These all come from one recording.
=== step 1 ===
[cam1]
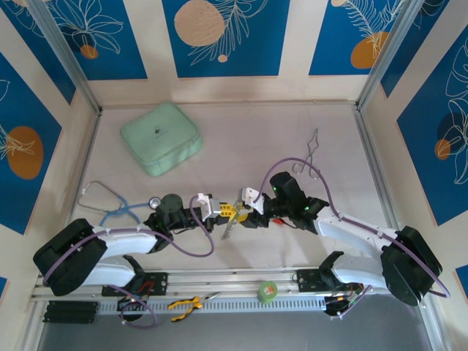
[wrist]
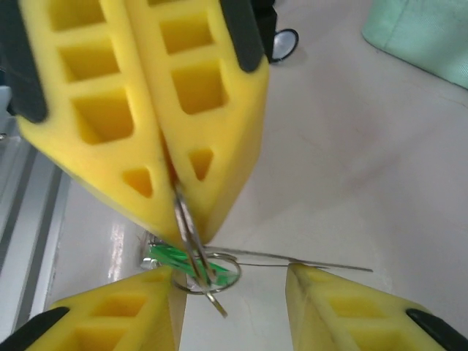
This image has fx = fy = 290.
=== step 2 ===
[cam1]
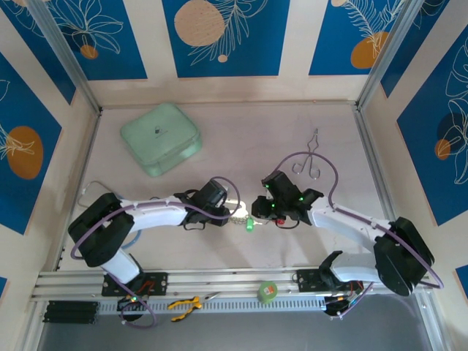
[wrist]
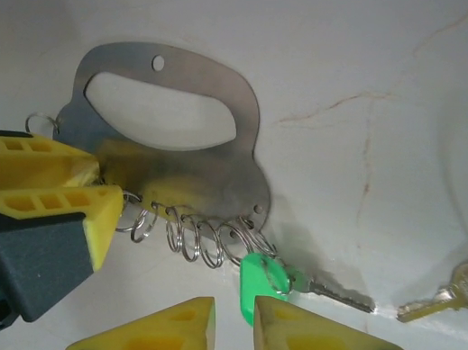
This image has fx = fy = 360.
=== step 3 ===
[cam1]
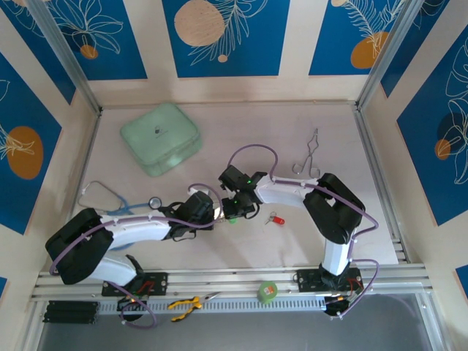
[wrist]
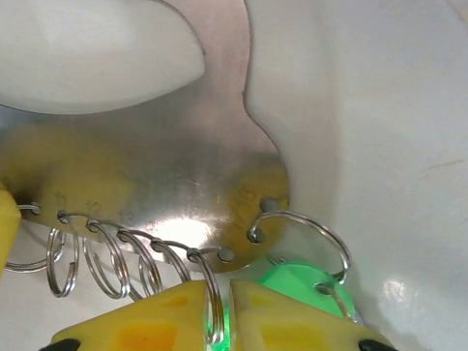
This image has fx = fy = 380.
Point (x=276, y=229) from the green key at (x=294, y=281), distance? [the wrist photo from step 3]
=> 13 millimeters.
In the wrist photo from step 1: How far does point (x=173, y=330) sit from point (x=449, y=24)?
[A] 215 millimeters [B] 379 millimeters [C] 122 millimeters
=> B
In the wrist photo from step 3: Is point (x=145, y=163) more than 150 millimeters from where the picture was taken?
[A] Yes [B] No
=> B
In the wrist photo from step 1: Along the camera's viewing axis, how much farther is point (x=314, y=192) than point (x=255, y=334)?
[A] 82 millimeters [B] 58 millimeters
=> B
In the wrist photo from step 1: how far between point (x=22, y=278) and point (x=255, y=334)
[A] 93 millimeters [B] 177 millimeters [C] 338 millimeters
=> B
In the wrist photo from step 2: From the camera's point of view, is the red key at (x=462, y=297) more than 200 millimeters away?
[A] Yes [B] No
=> B
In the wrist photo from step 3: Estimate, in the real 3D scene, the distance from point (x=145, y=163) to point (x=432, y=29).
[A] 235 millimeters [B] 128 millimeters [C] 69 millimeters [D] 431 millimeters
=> C
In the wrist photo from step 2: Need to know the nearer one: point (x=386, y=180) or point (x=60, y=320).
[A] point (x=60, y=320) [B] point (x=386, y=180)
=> B
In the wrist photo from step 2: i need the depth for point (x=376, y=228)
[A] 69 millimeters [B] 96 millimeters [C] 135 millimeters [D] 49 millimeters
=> C
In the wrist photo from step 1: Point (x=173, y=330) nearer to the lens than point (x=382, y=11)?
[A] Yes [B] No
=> A
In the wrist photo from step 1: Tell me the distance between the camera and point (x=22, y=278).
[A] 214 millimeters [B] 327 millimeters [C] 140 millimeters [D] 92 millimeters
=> A
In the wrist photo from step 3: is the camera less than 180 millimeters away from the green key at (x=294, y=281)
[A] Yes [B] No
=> A
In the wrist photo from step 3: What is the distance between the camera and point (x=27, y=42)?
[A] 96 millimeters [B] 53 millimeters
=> A
